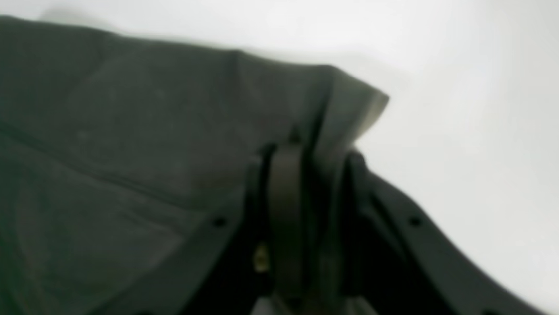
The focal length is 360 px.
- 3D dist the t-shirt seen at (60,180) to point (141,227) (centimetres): 3.8
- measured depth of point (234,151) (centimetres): 13.8
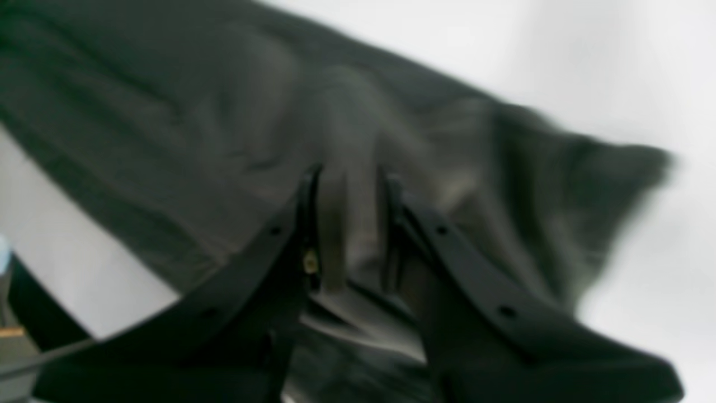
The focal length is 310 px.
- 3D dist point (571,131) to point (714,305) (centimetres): 11.7
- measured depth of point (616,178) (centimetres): 16.7
